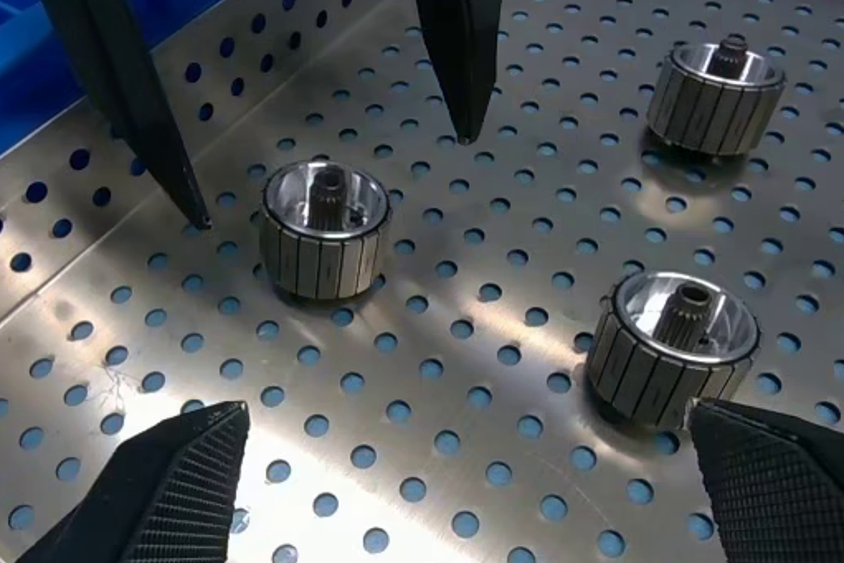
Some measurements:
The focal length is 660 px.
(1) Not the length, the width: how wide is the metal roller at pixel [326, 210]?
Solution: 3.5 centimetres
